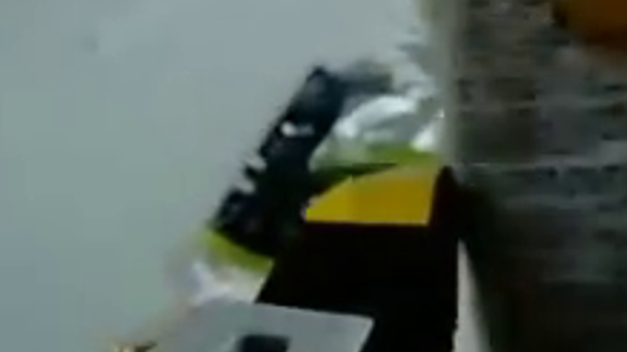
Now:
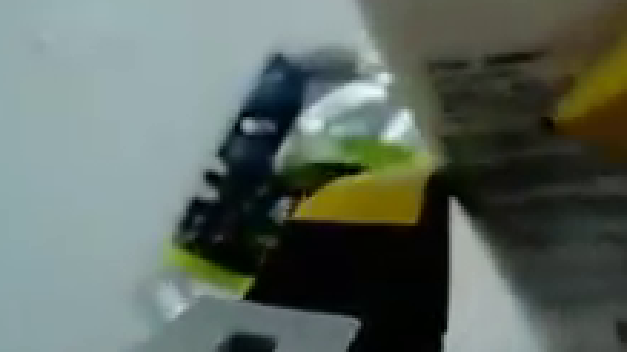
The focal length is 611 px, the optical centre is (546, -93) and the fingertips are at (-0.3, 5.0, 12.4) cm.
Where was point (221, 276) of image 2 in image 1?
[253, 261]
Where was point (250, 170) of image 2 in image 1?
[286, 168]
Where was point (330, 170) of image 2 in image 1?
[358, 171]
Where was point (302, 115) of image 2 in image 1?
[338, 122]
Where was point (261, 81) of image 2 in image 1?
[302, 89]
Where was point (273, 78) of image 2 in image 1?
[313, 88]
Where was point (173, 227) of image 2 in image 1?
[210, 214]
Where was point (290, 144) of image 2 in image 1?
[325, 147]
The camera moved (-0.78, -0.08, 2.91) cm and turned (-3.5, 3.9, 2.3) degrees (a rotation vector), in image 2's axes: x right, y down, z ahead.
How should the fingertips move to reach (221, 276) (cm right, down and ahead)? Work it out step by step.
Match in image 1: (253, 261)
Lens distortion: too large to triangulate
Depth ≈ 20.5 cm
Right of the camera ≈ -14.4 cm
Down from the camera ≈ 16.3 cm
From the fingertips = (right, down, depth) − fingertips = (-14.4, 16.3, 20.5) − (-0.3, 5.0, 12.4) = (-14.1, 11.3, 8.1) cm
If I closed now, would that point be between the fingertips? no
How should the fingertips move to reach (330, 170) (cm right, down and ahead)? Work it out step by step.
Match in image 1: (358, 171)
Lens distortion: large, but it mostly cancels out here
With the camera's turn undone = (358, 171) rotated by (3.5, -3.9, -2.3) degrees = (327, 141)
Parallax in y = 141 − 170 = -29 px
Pixels from centre = 141 − (-93) = 234 px
Depth = (focal length × move down − pixels from centre × move ahead) / parallax = (611 × (-0.08) − 234 × 2.91) / (-29) = (-48.88 − 680.94) / (-29) = -729.82 / (-29) = 25.2 cm
Right of the camera ≈ -10.0 cm
Down from the camera ≈ 12.2 cm
From the fingertips = (right, down, depth) − fingertips = (-10.0, 12.2, 25.2) − (-0.3, 5.0, 12.4) = (-9.7, 7.2, 12.8) cm
If I closed now, would that point be between the fingertips? no
